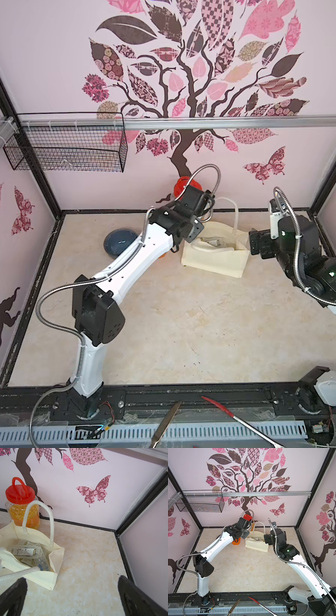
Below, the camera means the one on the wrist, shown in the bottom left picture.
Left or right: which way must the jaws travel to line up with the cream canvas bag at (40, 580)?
Left.
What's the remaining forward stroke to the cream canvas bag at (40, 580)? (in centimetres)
About 17.5 cm.
